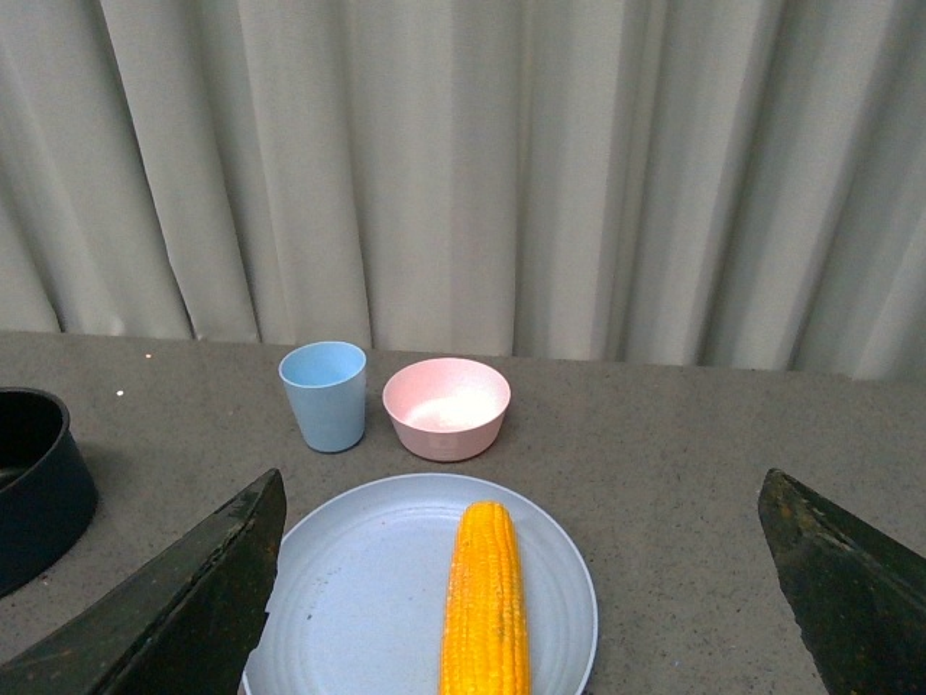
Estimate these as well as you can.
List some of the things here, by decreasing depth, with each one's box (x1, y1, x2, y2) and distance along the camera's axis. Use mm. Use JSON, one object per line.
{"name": "pink bowl", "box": [383, 358, 511, 462], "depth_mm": 588}
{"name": "white curtain", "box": [0, 0, 926, 379], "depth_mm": 568}
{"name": "light blue cup", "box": [279, 342, 366, 453], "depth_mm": 553}
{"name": "black pot", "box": [0, 388, 98, 597], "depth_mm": 417}
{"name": "white plate", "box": [243, 473, 598, 695], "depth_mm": 395}
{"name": "yellow corn cob", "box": [440, 501, 531, 695], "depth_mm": 320}

